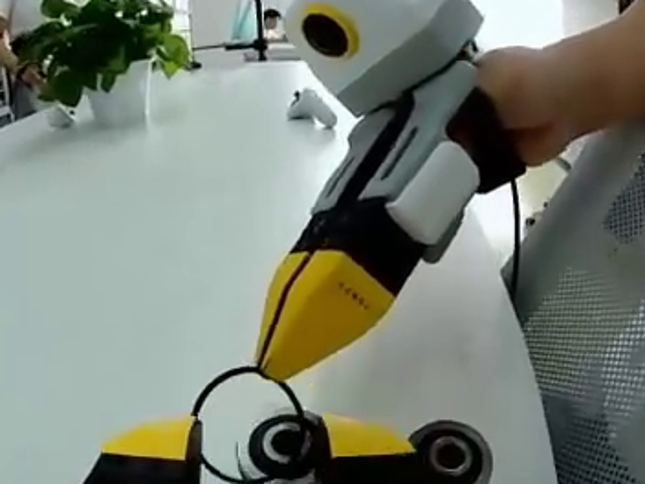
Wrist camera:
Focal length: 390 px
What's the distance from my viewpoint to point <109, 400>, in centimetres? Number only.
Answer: 16.8
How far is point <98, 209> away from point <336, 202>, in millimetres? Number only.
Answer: 313
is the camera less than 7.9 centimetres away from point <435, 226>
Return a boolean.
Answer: False
